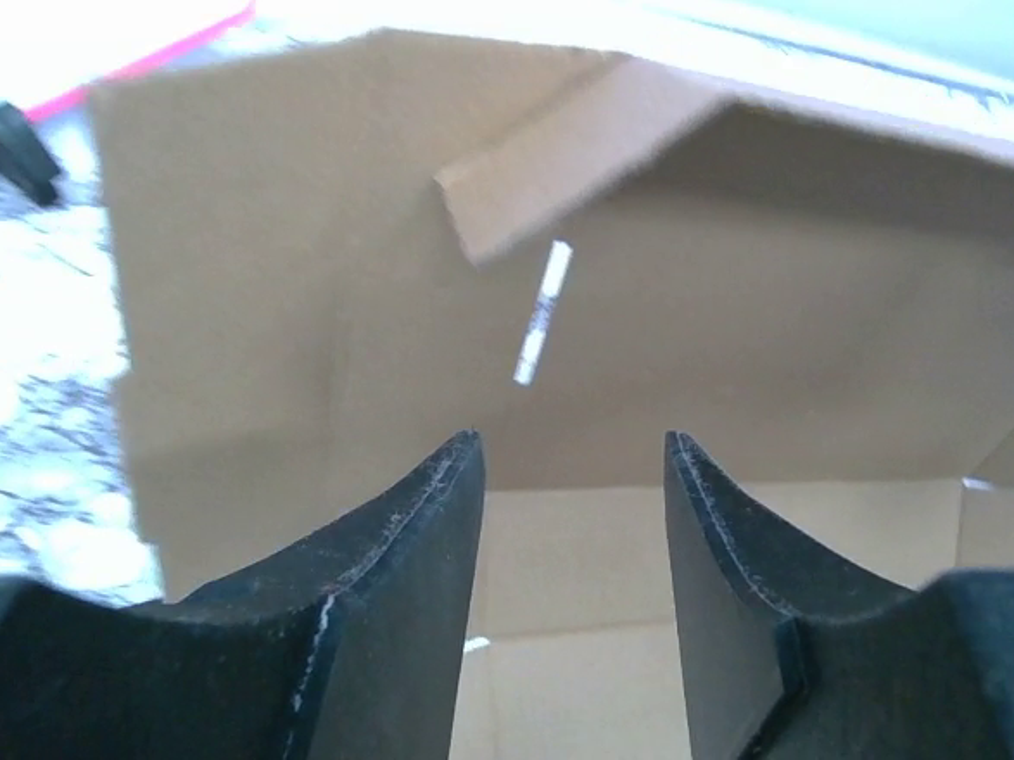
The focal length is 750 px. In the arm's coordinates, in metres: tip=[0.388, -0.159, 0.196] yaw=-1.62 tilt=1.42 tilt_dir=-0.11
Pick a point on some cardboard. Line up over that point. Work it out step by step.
Cardboard: pixel (852, 272)
Going straight down, the gripper lands at: (394, 617)
Error right in the picture ≈ 0.111 m
Error up in the picture ≈ 0.096 m
Picture right, in the arm's axes = (cos(yaw), sin(yaw)) = (cos(-1.62), sin(-1.62)) = (-0.049, -0.999)
Picture up, in the arm's axes = (-sin(yaw), cos(yaw)) = (0.999, -0.049)
Move = error right × picture right + error up × picture up = 0.111 × (-0.049, -0.999) + 0.096 × (0.999, -0.049) = (0.090, -0.116) m
Goal = tip + move = (0.388, -0.159) + (0.090, -0.116) = (0.478, -0.275) m
Distance to move = √(0.090² + (-0.116)²) = 0.147 m
Lined up to begin with (within 0.02 m)? 0.147 ≥ 0.02, so no
